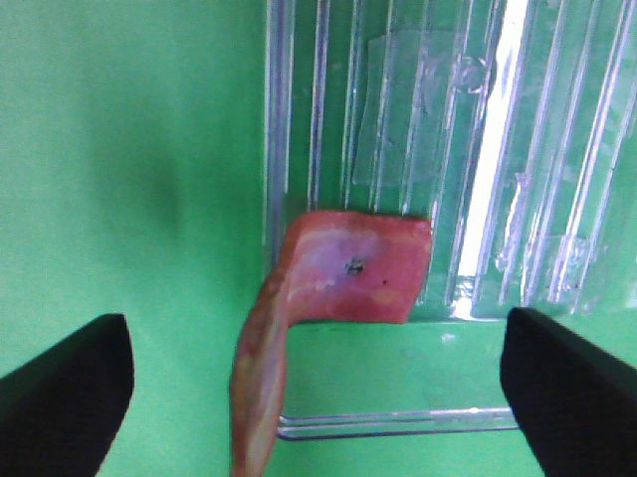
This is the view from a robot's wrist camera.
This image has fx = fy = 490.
| depth at the bacon seen at [349, 278] | 179 mm. |
| the point at [498, 187] distance to camera | 177 mm. |
| camera-to-point at [290, 65] distance | 154 mm. |
| less depth (the point at [607, 149] vs the point at [18, 393]) | The point at [18, 393]. |
| the point at [133, 318] camera distance | 177 mm. |
| viewer distance to the point at [606, 200] | 185 mm. |
| distance from the point at [606, 200] to the point at [18, 393] | 191 mm. |
